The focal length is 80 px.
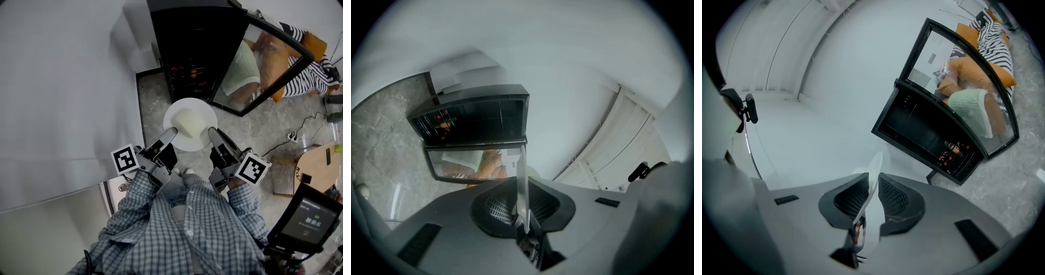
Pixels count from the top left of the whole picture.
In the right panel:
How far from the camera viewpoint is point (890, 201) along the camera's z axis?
7.7 centimetres
